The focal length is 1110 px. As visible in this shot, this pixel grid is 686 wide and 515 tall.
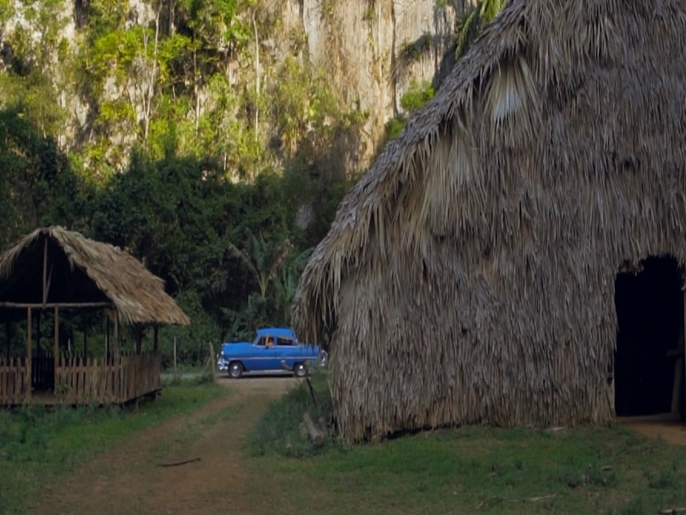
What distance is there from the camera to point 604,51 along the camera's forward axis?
15.5 m

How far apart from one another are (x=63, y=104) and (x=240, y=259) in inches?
416

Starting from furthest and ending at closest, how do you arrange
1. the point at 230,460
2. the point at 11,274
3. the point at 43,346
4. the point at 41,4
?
the point at 41,4, the point at 43,346, the point at 11,274, the point at 230,460

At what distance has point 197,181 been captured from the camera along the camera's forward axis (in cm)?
3952

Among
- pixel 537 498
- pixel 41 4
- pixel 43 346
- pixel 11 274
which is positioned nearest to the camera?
pixel 537 498

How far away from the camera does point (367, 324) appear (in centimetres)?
1481

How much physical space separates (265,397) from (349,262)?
11.2 metres

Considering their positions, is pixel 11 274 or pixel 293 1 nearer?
pixel 11 274

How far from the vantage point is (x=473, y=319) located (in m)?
15.1

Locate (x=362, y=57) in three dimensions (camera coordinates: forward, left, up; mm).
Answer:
(46812, -808, 8409)

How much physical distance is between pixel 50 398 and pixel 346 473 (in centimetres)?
932

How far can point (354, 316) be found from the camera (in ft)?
48.7

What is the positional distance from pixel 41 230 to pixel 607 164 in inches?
392

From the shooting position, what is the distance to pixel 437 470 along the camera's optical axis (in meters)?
12.7

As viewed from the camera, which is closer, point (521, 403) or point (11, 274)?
point (521, 403)

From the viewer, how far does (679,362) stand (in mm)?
16788

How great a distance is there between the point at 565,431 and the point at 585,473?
2947 mm

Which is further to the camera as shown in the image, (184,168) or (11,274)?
(184,168)

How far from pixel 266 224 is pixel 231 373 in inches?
357

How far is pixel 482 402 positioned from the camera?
15091mm

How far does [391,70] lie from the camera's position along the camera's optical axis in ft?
155

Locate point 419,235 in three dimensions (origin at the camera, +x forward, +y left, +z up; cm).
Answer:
(1502, -104, 30)

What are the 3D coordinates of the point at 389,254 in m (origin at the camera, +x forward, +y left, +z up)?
(14.95, -0.62, 0.05)
